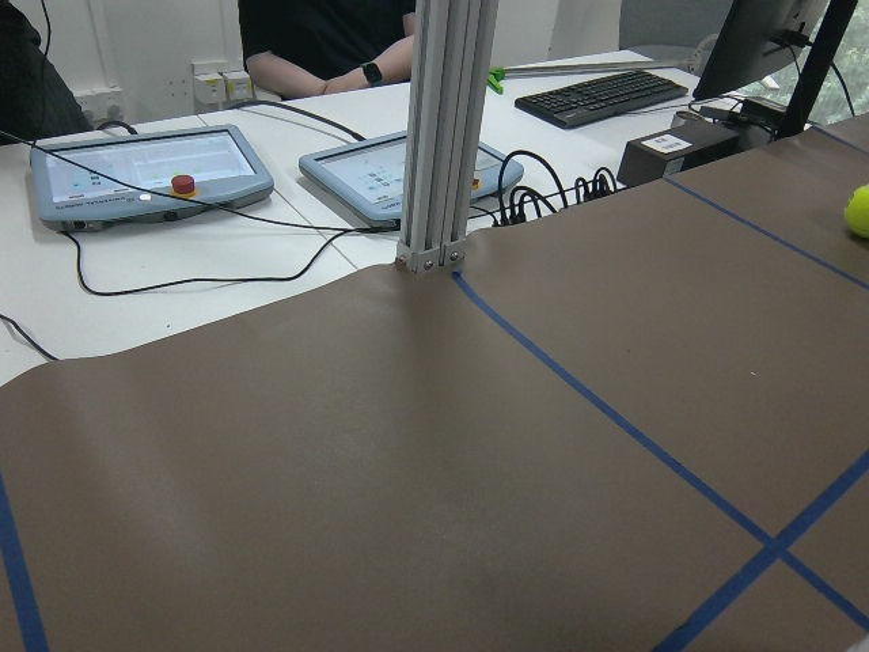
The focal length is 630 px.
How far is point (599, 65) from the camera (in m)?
1.546
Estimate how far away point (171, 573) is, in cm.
36.7
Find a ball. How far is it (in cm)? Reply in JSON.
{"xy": [858, 207], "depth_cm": 75.5}
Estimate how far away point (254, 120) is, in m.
1.126
